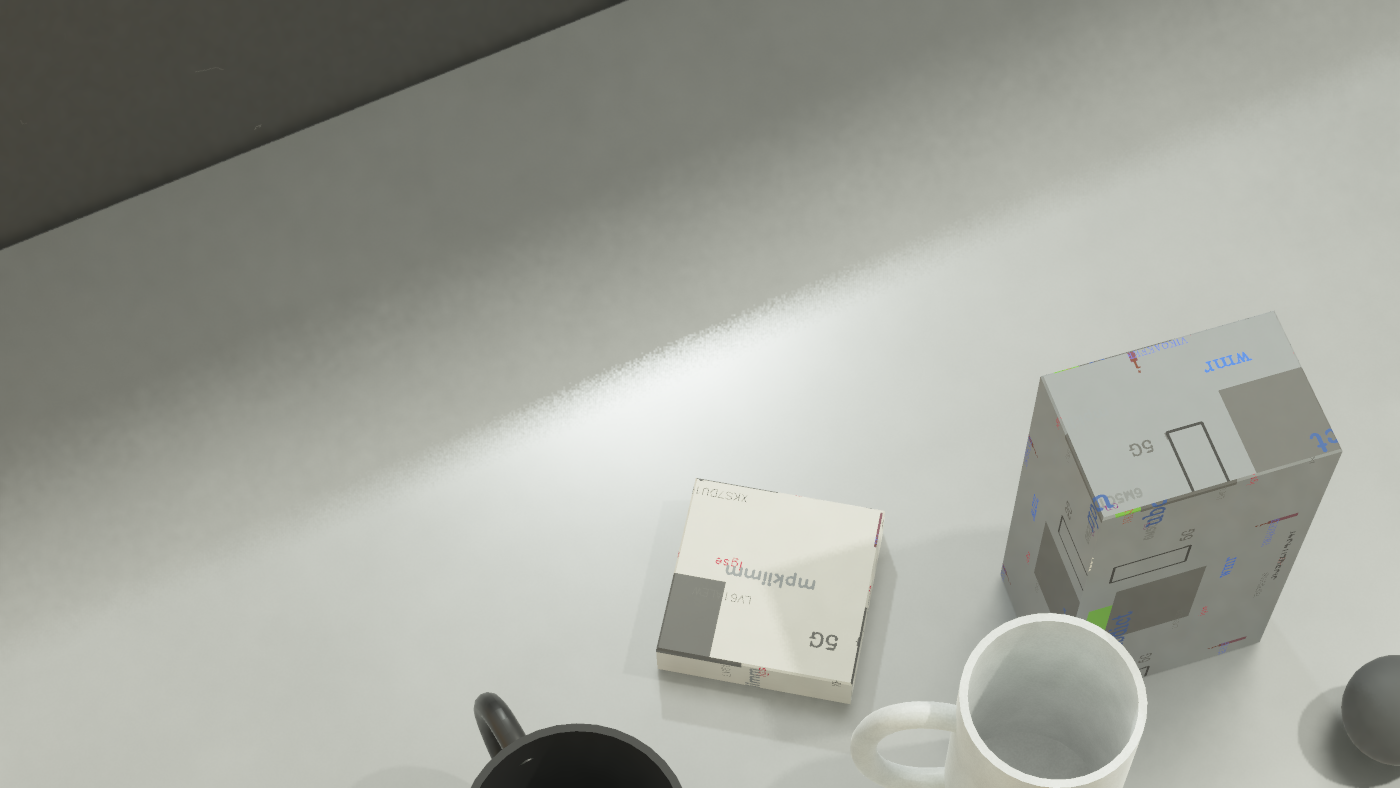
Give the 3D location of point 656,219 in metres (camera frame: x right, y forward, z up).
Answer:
(-0.019, 1.139, 0.077)

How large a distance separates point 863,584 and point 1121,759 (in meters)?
0.17

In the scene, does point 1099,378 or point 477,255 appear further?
point 477,255

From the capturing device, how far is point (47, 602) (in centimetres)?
105.4

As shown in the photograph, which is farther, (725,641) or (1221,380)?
(725,641)

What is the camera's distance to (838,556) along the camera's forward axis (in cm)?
103.5

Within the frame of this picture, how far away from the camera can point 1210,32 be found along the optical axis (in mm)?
1183

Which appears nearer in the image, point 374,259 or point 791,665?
point 791,665

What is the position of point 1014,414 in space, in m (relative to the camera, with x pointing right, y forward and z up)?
(0.133, 1.088, -0.009)

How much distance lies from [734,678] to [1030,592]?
12.3 cm

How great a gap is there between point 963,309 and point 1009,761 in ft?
0.69

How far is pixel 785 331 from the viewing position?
111.0 centimetres

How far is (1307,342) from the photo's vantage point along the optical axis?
1.10 m

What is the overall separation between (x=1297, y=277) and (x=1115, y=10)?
0.526 feet

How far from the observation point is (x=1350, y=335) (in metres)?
1.10

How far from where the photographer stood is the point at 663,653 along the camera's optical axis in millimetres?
1019

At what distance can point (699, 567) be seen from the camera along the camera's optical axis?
3.391 feet
